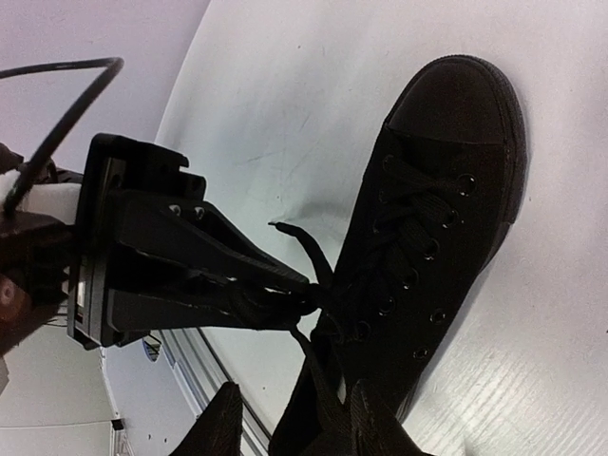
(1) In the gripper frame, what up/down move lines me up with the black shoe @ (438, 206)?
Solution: up by 36 mm
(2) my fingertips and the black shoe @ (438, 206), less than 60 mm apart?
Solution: no
